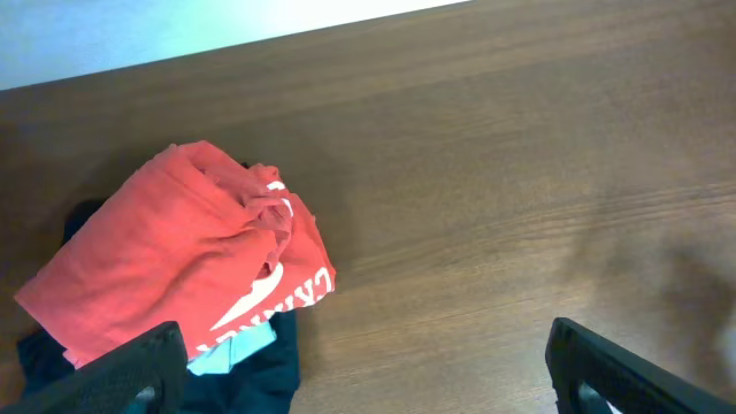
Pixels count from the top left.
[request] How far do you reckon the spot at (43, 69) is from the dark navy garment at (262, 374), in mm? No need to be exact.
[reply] 587 millimetres
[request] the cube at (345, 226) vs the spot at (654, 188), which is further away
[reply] This photo doesn't show any cube.
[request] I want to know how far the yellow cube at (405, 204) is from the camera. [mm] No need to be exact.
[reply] I can't answer that: there isn't a yellow cube in the photo.
